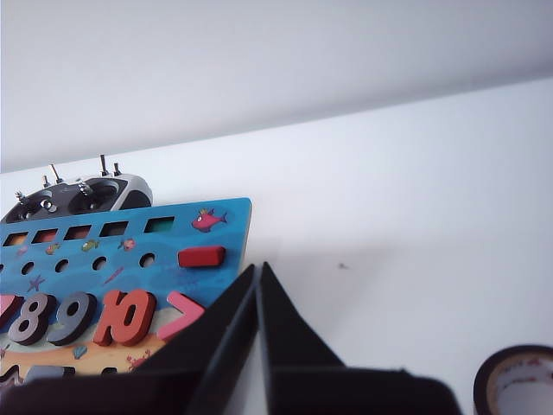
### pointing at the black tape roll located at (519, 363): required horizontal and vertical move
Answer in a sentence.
To face the black tape roll located at (519, 363) head-on, the hand should translate 13.0 cm to the right and 7.8 cm down.

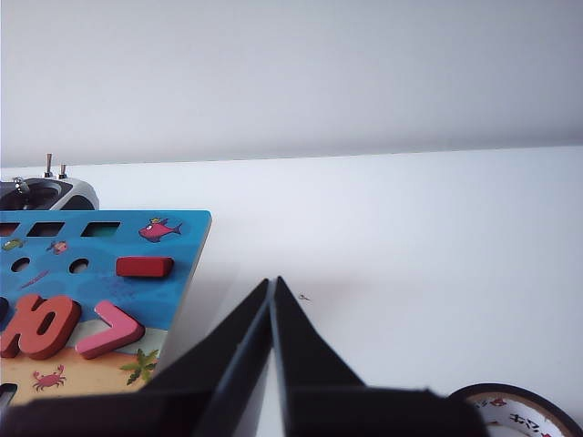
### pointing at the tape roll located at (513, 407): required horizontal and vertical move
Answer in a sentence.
To face the tape roll located at (513, 407) head-on, the hand should translate 10.8 cm to the right and 8.1 cm down.

